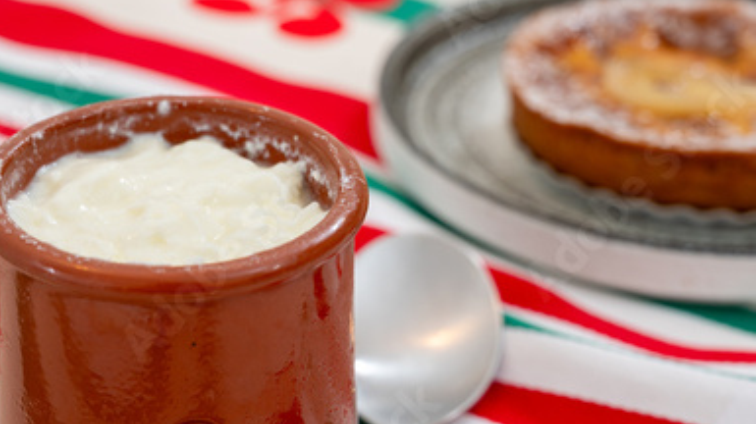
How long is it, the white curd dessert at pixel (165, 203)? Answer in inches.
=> close to 2.3 inches
